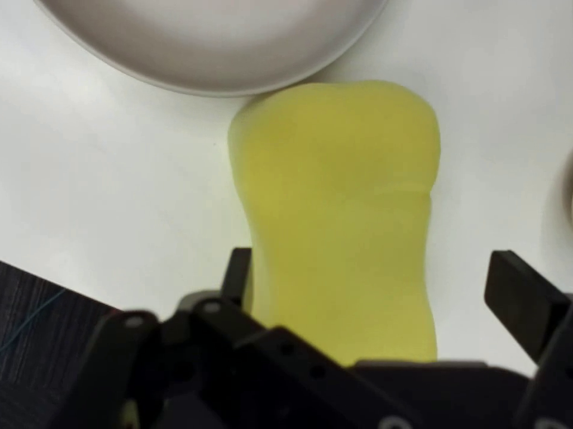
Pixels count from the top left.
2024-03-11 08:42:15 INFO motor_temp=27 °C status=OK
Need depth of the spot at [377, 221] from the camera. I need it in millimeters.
255 mm.
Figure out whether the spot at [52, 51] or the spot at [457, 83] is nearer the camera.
The spot at [52, 51].
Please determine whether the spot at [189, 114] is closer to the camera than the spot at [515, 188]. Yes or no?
Yes.
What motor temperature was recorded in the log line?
The recorded motor temperature was 27 °C.
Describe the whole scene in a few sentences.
A yellow, sponge-like block with a pinched-in middle lies on a white surface, next to part of a round, pale dish. Black gripper parts reach in from the bottom of the photo. A dark, textured area shows in the lower left corner, and the edge of another item is just visible at the right.
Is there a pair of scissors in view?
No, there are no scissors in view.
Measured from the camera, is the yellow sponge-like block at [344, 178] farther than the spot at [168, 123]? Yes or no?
No.
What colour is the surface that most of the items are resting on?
The surface is white.
